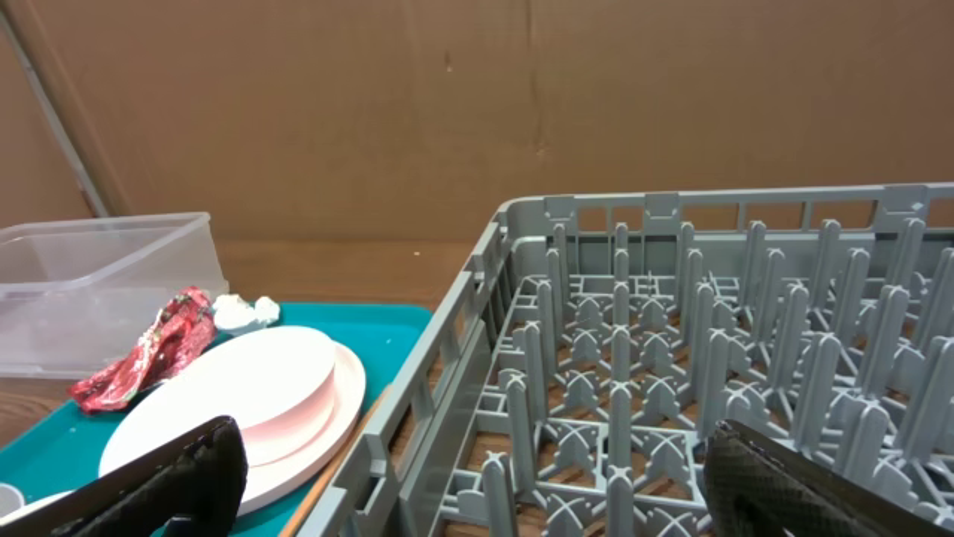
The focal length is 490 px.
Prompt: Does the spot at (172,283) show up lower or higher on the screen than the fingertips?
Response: The spot at (172,283) is higher in the image.

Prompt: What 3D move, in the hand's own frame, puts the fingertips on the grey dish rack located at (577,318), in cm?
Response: You'd move 8.8 cm right, 14.3 cm down and 29.0 cm forward.

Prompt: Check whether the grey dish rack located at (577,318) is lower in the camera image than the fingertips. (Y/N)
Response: N.

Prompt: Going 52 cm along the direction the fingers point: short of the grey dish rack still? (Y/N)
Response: N.

